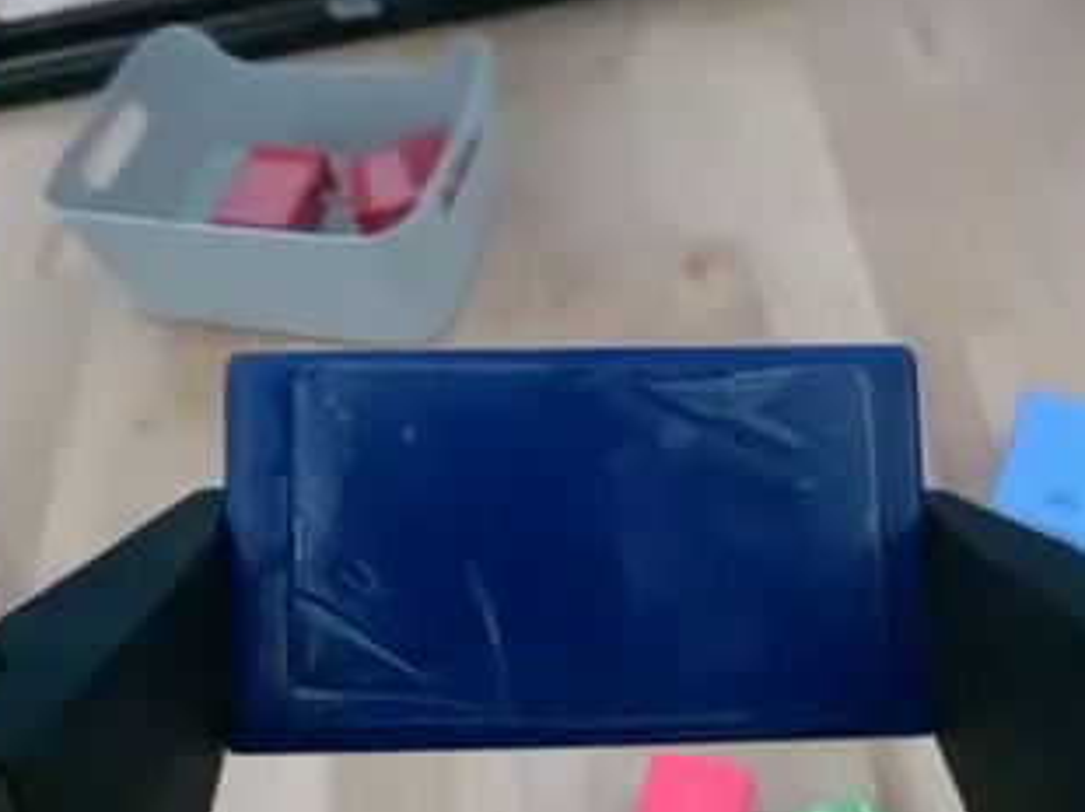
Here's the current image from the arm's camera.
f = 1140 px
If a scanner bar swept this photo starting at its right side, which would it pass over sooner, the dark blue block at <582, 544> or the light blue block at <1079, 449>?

the light blue block

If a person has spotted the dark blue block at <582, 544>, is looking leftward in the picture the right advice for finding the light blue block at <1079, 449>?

no

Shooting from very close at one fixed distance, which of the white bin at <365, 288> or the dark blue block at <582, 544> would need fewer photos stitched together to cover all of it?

the dark blue block

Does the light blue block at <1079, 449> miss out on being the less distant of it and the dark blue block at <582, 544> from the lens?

yes

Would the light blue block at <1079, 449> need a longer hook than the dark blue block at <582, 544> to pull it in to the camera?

yes

